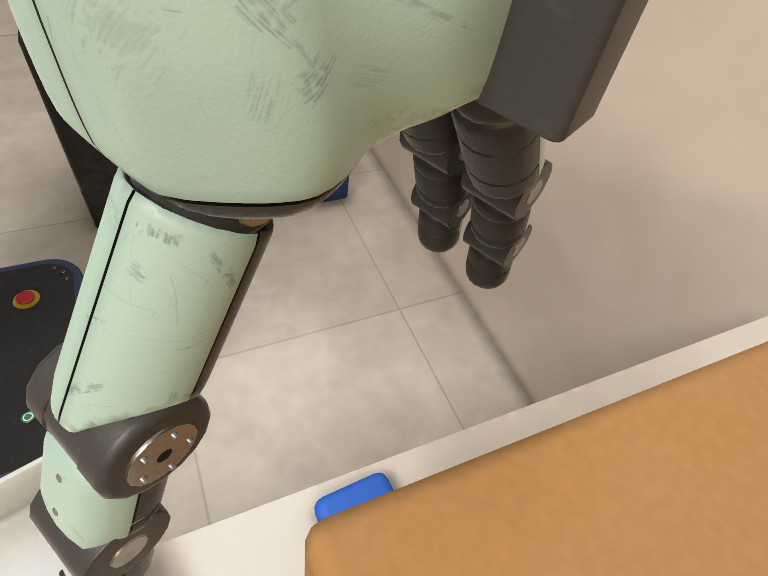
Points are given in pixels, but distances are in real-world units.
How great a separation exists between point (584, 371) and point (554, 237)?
292mm

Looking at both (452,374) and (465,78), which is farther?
(452,374)

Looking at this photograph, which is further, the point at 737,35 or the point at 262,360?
the point at 262,360

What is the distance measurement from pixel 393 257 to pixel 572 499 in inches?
56.69

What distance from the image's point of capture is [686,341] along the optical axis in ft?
2.814

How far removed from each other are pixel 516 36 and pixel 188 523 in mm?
1181

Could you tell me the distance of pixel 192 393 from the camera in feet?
0.355

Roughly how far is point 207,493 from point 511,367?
79.3 cm

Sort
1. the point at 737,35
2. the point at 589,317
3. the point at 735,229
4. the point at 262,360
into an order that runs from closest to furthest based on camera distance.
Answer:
the point at 737,35 < the point at 735,229 < the point at 589,317 < the point at 262,360

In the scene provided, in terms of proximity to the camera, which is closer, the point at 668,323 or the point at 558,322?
the point at 668,323

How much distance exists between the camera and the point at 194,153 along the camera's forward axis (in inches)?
2.66

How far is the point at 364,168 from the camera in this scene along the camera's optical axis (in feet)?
6.110

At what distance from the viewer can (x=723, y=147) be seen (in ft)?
2.387

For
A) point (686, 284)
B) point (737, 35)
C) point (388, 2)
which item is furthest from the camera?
point (686, 284)

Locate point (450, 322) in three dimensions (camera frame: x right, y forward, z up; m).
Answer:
(0.187, 1.464, -0.097)

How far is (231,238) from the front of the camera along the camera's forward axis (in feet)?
0.296

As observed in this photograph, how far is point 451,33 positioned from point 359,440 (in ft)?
3.957

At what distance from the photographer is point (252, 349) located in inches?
52.44

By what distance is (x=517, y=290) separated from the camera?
126.9 cm

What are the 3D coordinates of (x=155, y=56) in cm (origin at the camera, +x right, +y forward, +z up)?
(-2.6, 5.8, 2.6)

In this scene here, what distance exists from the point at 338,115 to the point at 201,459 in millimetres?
1207

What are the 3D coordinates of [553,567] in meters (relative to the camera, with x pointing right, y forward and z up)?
(0.050, 0.155, -0.083)

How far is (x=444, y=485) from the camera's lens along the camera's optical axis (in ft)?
0.547
